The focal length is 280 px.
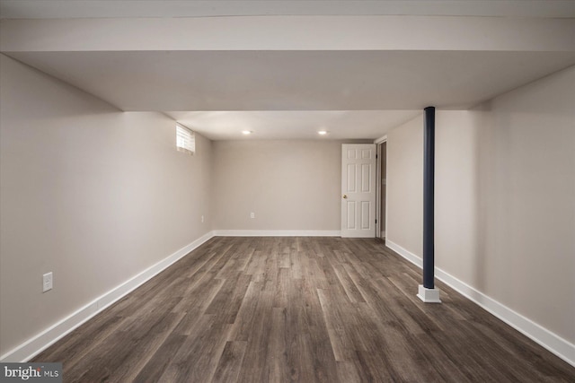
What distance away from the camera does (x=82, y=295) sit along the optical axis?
92.0 inches

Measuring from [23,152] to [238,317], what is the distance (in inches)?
77.9

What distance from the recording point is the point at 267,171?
20.4 feet

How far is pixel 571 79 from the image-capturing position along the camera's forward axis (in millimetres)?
1854

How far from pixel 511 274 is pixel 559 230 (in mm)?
580

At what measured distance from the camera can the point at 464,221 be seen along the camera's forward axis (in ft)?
9.63

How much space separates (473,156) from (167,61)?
2.88 meters

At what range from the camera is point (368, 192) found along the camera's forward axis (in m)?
5.99

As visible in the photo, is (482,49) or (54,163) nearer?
(482,49)

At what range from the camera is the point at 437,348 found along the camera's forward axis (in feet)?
6.42

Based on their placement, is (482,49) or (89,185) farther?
(89,185)

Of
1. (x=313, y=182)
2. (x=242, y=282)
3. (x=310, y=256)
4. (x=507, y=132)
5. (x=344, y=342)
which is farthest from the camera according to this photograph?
(x=313, y=182)

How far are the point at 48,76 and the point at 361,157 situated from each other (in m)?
5.18

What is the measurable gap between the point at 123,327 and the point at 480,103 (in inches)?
149

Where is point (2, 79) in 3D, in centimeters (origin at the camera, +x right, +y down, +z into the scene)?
(-174, -69, 168)

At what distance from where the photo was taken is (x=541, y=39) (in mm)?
1676

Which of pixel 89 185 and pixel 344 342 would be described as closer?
pixel 344 342

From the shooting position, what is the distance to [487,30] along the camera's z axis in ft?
5.55

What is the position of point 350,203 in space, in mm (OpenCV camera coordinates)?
(1380, 254, 6004)

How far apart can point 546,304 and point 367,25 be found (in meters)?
2.35

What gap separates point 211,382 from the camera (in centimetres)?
161

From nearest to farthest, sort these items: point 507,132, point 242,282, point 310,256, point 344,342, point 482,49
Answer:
point 482,49
point 344,342
point 507,132
point 242,282
point 310,256

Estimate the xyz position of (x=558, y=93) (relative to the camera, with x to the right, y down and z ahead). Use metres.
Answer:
(1.90, -0.69, 1.94)
